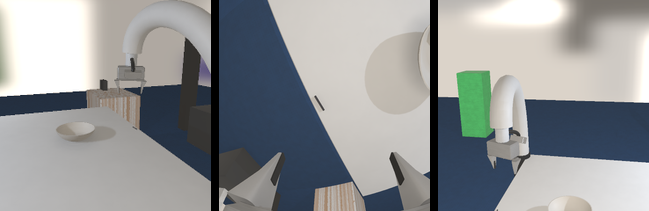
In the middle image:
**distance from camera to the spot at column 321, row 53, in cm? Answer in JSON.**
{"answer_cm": 22.0}

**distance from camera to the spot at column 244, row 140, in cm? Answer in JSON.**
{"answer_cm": 119.8}

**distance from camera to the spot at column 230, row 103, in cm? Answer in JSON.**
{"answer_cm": 102.2}

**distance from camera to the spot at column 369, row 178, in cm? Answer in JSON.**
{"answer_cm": 36.2}

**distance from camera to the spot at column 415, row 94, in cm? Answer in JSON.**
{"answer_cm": 23.9}

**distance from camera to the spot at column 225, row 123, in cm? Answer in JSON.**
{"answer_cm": 112.3}

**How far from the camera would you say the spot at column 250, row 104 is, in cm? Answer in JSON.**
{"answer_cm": 101.3}

